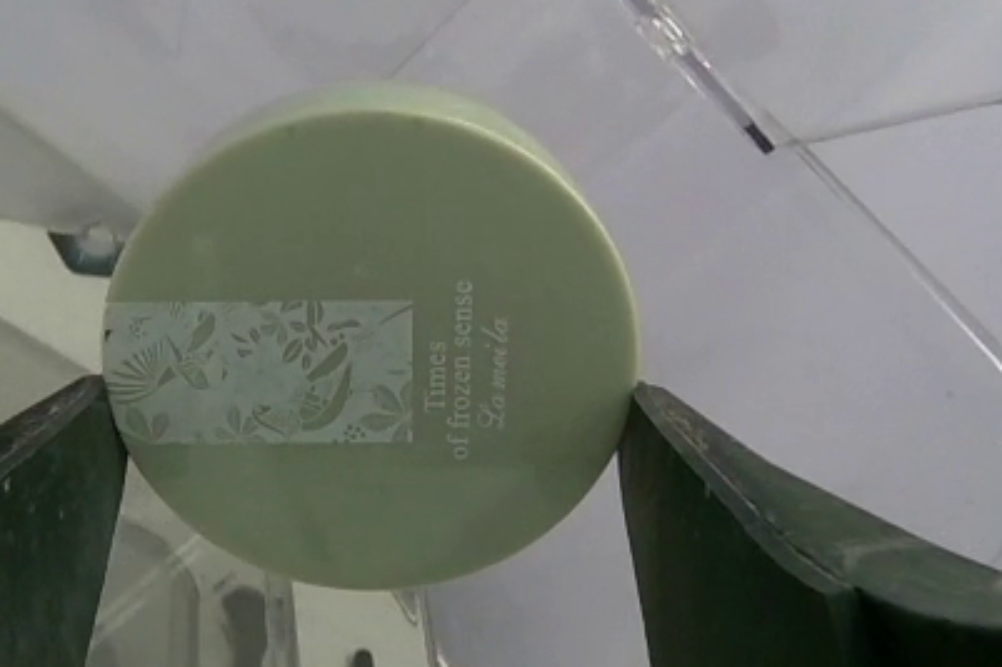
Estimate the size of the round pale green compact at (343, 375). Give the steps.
Real size ≈ 7.2 cm
Endpoints: (194, 525), (554, 164)
Size in pixels = √((554 − 194)² + (525 − 164)²) = 510 px
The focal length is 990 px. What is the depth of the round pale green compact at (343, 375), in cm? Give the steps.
Distance from the camera = focal length × real size ÷ size in pixels = 990 × 7.2 ÷ 510 = 14.0 cm
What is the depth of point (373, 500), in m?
0.141
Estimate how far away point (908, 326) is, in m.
0.565
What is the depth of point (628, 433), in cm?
13.8
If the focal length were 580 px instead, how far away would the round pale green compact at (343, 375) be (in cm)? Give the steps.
Distance from the camera = focal length × real size ÷ size in pixels = 580 × 7.2 ÷ 510 = 8.2 cm
